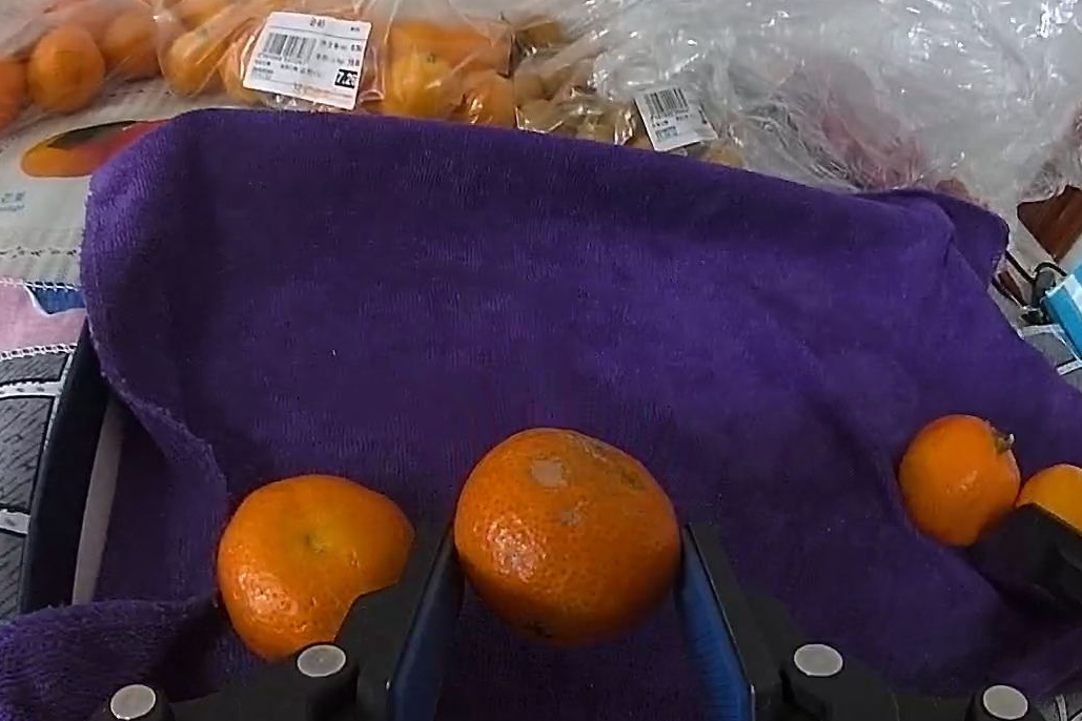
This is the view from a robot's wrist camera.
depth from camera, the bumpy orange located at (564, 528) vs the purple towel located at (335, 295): closer
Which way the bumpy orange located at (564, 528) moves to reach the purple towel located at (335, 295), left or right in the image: left.
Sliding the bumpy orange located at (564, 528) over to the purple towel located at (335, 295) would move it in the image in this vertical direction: up.
